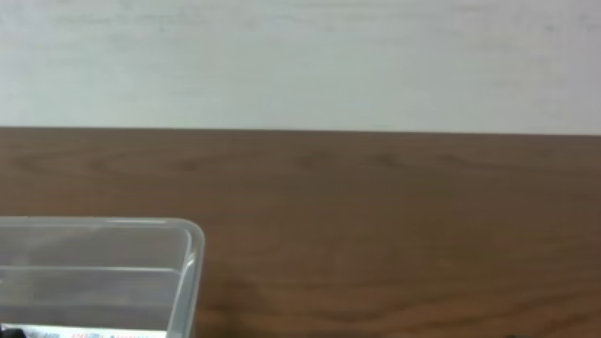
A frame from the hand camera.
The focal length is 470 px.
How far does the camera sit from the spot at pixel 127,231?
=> Approx. 256 mm
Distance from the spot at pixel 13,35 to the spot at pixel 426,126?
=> Approx. 543 mm
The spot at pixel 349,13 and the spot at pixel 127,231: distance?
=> Approx. 405 mm
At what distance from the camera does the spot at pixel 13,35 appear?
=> Approx. 583 mm
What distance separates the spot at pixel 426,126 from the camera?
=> Approx. 626 mm
